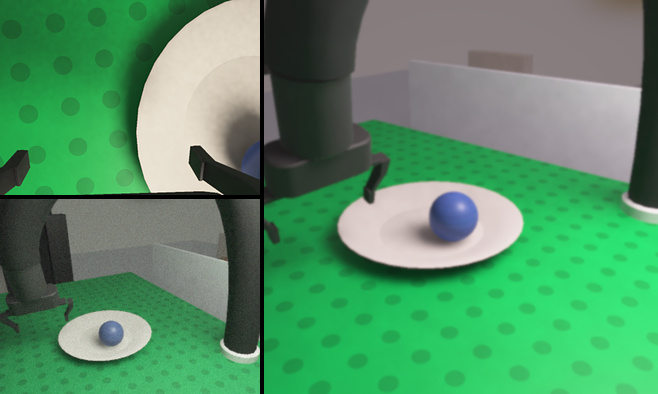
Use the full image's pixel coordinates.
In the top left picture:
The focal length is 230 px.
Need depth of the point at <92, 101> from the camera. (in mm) I'd estimate 226 millimetres.
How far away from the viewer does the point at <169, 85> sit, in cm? Approximately 22.4 centimetres.
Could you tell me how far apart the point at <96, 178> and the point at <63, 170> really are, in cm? ~3.4 centimetres
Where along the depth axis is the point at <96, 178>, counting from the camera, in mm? Somewhere near 231 millimetres.
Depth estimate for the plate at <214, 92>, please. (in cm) I'd say 24.3 centimetres.
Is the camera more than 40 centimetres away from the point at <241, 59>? No.
